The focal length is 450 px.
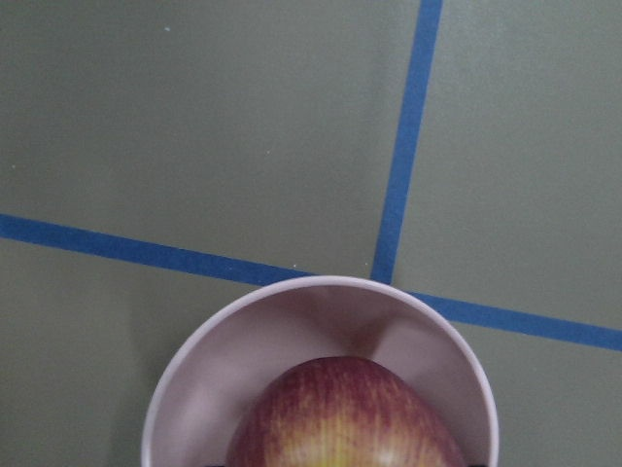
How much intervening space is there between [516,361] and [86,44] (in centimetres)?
23.8

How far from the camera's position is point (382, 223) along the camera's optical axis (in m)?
0.204

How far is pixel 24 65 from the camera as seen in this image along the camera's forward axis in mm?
185

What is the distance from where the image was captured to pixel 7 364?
0.193m

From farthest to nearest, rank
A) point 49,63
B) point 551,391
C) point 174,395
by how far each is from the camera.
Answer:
point 551,391, point 49,63, point 174,395

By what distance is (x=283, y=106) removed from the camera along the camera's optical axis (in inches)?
7.71

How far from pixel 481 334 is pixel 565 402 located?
0.056m

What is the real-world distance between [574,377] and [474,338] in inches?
2.19

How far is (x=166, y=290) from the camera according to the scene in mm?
197

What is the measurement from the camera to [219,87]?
0.632ft

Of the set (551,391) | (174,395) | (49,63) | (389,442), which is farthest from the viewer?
(551,391)

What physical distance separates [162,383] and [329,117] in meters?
0.126

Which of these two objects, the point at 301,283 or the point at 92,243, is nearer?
the point at 301,283

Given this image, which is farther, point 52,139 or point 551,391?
point 551,391

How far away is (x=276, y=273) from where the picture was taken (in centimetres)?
20.1

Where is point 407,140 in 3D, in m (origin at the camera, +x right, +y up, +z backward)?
(0.043, 0.042, -0.202)

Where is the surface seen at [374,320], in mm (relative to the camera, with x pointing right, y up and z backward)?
(24, -33, -174)

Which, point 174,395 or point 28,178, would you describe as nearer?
point 174,395

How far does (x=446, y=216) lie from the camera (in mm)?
206

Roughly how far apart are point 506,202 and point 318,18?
0.118 meters

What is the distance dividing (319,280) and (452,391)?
0.068m

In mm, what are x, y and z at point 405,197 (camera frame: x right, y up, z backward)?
(43, 17, -204)

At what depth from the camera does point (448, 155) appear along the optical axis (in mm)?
204
